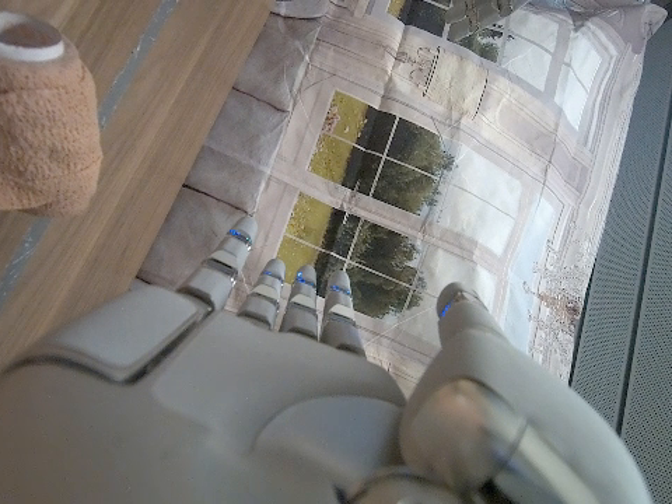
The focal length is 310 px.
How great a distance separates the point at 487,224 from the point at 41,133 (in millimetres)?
633

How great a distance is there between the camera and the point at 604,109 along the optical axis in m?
0.780

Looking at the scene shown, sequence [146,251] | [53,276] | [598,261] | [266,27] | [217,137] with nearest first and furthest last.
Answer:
[53,276], [146,251], [217,137], [266,27], [598,261]

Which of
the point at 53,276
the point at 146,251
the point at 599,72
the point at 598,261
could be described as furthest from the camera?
the point at 598,261

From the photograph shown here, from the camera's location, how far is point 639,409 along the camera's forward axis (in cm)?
116.6

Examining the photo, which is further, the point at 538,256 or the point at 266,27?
the point at 538,256

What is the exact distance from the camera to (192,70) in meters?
0.372

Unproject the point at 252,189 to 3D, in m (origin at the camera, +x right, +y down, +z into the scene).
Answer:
(-0.148, -0.100, 0.543)

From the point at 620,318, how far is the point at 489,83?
122.2 centimetres

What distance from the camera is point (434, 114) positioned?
0.610 metres

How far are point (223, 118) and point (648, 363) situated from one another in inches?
64.06

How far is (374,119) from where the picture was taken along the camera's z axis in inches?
23.41

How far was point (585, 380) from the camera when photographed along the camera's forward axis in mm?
1304

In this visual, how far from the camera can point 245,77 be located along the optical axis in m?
0.564

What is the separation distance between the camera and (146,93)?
0.293m

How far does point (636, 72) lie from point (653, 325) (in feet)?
3.007

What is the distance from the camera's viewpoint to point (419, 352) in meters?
0.583

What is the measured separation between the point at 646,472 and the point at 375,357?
1210 millimetres

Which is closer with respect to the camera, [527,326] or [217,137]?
[217,137]

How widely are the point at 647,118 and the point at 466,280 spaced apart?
1.727 m

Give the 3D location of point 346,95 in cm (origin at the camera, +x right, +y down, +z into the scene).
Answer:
(1.7, -26.8, 59.0)

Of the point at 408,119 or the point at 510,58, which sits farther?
the point at 510,58

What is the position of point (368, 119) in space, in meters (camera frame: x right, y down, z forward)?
(0.059, -0.227, 0.593)
